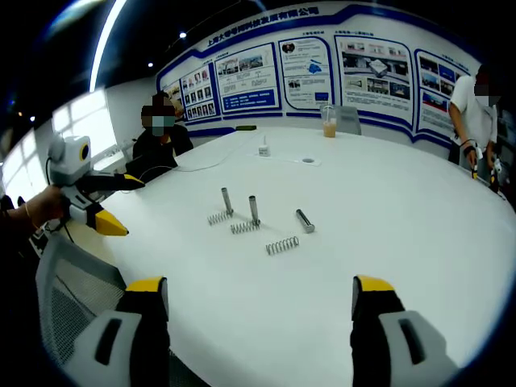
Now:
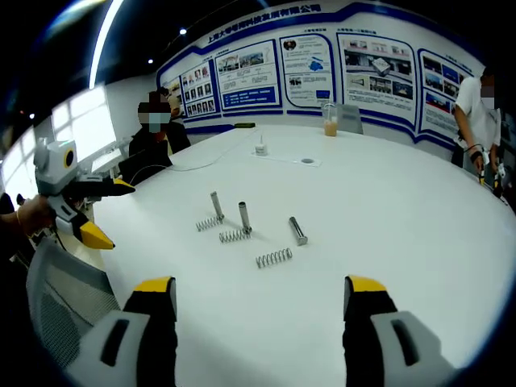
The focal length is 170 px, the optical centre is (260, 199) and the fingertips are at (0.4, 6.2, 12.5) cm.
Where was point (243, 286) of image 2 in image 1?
[255, 271]
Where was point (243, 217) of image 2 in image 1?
[252, 210]
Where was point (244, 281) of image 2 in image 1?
[256, 267]
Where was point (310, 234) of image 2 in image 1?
[317, 223]
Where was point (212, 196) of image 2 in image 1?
[223, 191]
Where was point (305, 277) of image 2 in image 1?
[313, 261]
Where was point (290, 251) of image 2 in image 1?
[297, 240]
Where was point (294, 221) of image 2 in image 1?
[301, 212]
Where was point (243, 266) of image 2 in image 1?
[252, 254]
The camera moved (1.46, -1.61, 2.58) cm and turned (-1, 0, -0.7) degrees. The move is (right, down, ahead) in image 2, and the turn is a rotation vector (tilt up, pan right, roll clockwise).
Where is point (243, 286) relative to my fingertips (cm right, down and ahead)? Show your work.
Same point in image 1: (255, 271)
Lens distortion: too large to triangulate
Estimated depth ≈ 20.4 cm
Right of the camera ≈ -2.3 cm
Down from the camera ≈ 11.6 cm
From the fingertips = (right, down, depth) − fingertips = (-2.3, 11.6, 20.4) − (0.4, 6.2, 12.5) = (-2.7, 5.4, 7.9) cm
Between the fingers? no
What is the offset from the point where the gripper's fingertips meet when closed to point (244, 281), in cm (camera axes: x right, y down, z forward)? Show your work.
Same point in image 1: (256, 267)
Lens distortion: too large to triangulate
Estimated depth ≈ 21.0 cm
Right of the camera ≈ -2.2 cm
Down from the camera ≈ 11.2 cm
From the fingertips = (right, down, depth) − fingertips = (-2.2, 11.2, 21.0) − (0.4, 6.2, 12.5) = (-2.6, 5.0, 8.5) cm
Between the fingers? no
